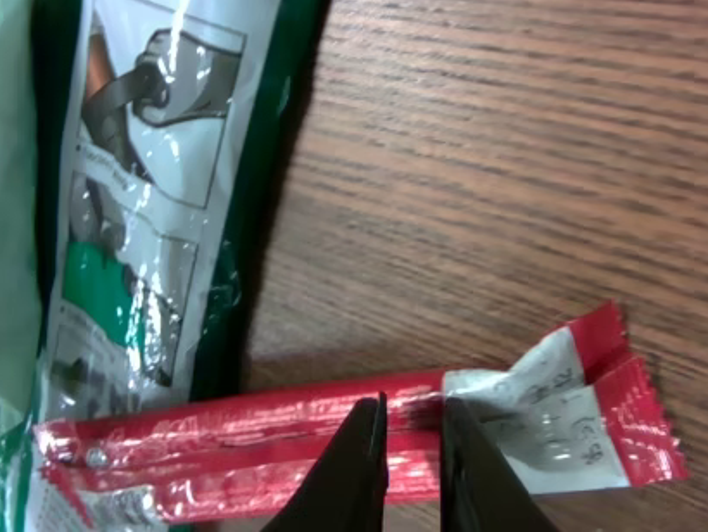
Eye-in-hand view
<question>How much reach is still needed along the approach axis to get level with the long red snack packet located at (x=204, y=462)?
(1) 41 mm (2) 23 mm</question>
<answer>2</answer>
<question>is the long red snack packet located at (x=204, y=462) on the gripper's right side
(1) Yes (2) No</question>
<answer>2</answer>
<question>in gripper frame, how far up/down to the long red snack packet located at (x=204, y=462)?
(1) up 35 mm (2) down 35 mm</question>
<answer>2</answer>
